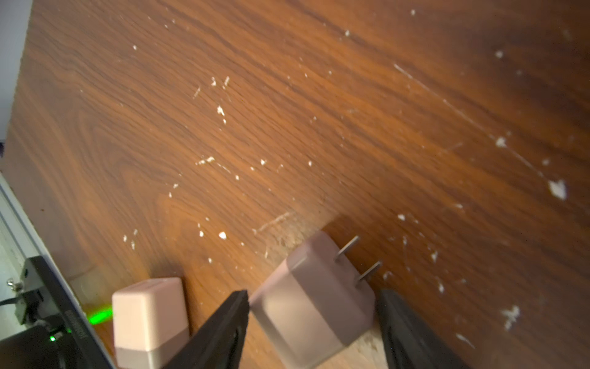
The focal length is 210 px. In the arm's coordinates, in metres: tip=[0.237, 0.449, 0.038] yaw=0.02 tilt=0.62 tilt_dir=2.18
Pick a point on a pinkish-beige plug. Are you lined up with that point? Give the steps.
Pinkish-beige plug: pixel (316, 303)
Spot straight below the gripper: (312, 305)
Gap right in the picture ≈ 0.006 m
Gap up in the picture ≈ 0.008 m
Picture right, in the arm's axes = (cos(yaw), sin(yaw)) = (cos(0.02), sin(0.02)) = (1.000, 0.020)
Picture up, in the arm's axes = (-sin(yaw), cos(yaw)) = (-0.020, 1.000)
Move = gap right * picture right + gap up * picture up = 0.006 * (1.000, 0.020) + 0.008 * (-0.020, 1.000) = (0.006, 0.008) m
New position = tip + move = (0.237, 0.449) + (0.006, 0.008) = (0.243, 0.457) m
Length of the move = sqrt(0.006^2 + 0.008^2) = 0.010 m
Lined up (within 0.02 m)? 0.010 < 0.02, so yes
